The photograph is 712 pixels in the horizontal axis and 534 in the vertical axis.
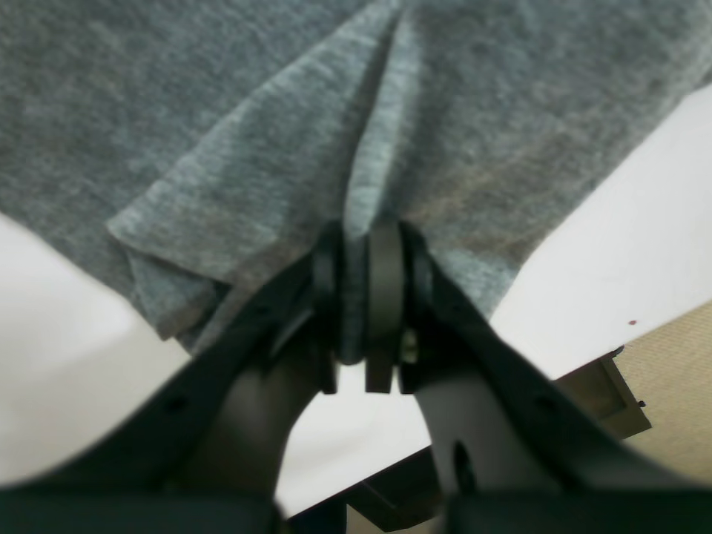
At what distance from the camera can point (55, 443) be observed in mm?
177

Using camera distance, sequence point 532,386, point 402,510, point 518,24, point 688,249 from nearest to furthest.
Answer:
1. point 532,386
2. point 518,24
3. point 688,249
4. point 402,510

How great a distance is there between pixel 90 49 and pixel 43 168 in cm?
3.7

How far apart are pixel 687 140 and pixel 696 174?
1.2 centimetres

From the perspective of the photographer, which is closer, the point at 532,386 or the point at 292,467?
the point at 532,386

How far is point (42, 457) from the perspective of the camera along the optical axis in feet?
0.598

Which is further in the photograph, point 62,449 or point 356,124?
point 62,449

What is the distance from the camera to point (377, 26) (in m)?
0.092

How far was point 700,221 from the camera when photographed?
12.6 cm

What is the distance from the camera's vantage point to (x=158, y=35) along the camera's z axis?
0.098m

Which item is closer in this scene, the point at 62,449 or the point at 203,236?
the point at 203,236

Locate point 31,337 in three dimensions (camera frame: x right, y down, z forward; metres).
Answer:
(-0.117, 0.025, 0.148)

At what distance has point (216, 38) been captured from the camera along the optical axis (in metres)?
0.099

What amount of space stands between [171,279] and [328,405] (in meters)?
0.076

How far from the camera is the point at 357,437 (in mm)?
167

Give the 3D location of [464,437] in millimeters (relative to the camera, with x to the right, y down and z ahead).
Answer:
(21, 32, 75)

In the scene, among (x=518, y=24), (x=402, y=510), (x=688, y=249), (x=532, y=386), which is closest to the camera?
(x=532, y=386)

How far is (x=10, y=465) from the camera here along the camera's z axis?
186mm

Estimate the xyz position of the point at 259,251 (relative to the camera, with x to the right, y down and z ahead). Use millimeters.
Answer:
(-27, -4, 115)

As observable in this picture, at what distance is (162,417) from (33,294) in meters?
0.113

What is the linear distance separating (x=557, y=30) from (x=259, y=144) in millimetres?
76

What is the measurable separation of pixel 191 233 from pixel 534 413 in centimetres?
9.8

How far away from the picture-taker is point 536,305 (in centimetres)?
14.5
